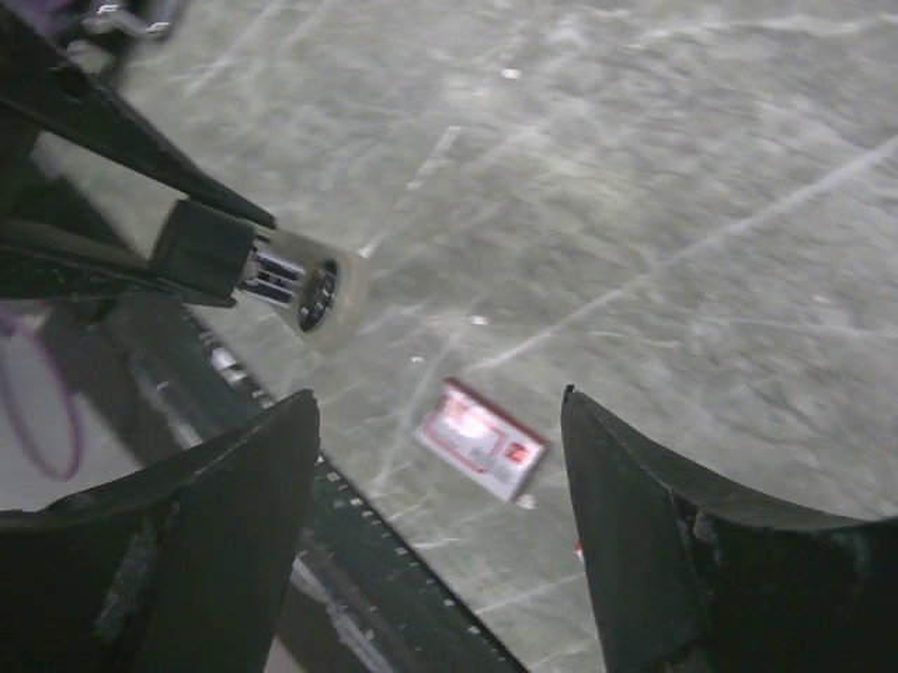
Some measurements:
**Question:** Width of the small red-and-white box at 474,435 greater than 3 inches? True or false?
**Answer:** False.

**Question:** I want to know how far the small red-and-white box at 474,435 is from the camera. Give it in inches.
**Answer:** The camera is 12.2 inches from the small red-and-white box at 474,435.

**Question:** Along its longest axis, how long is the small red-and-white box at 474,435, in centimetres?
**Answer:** It comes to about 6.3 centimetres.

